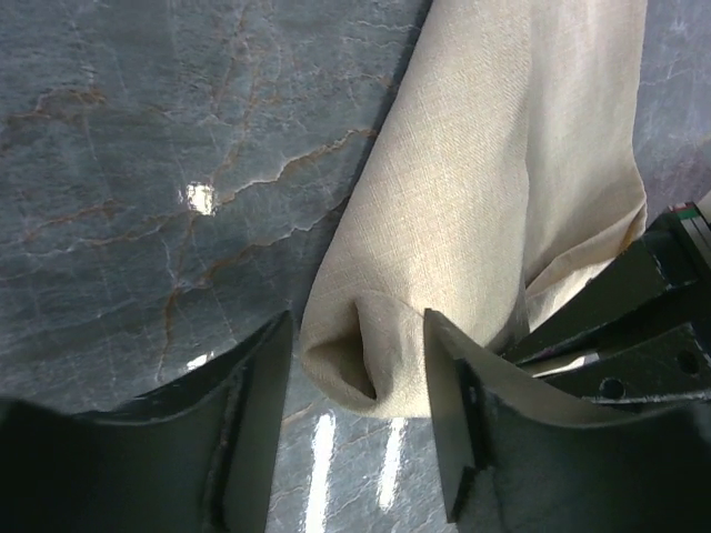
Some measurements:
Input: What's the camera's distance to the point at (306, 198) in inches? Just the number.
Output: 6.0
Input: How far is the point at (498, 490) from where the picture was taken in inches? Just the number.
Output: 2.7
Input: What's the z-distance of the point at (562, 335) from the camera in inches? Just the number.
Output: 7.2
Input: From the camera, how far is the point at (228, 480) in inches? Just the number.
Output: 3.0
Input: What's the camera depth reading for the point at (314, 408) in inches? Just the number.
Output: 7.1
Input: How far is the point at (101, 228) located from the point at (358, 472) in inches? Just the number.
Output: 6.4
